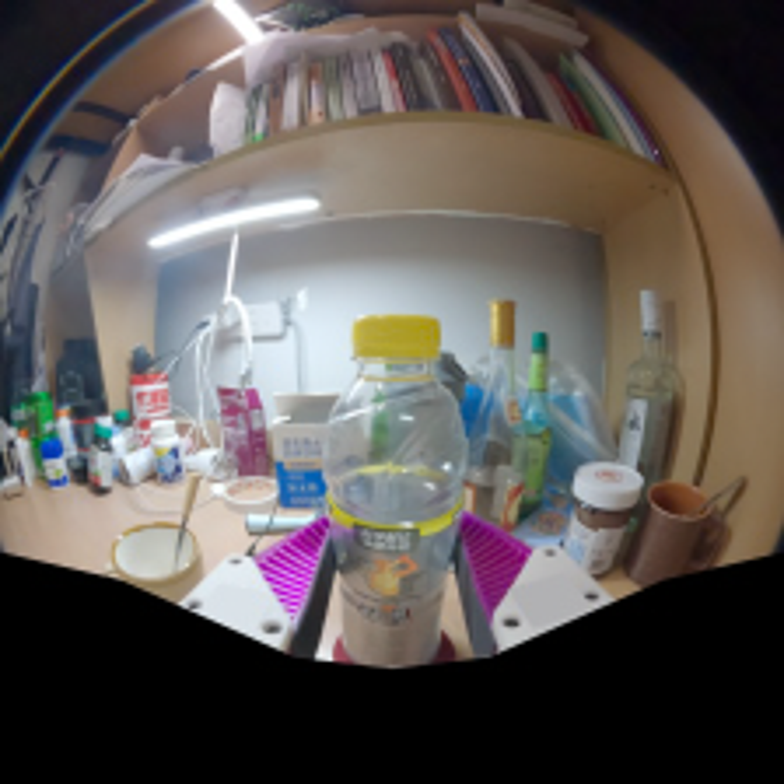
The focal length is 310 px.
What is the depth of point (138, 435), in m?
0.458
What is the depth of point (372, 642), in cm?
11.1
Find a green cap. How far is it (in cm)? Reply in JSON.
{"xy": [540, 337], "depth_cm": 35.3}
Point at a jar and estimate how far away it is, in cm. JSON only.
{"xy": [607, 495], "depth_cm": 21.6}
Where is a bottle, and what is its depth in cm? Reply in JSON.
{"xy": [397, 449], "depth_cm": 9.2}
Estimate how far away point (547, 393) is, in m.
0.358
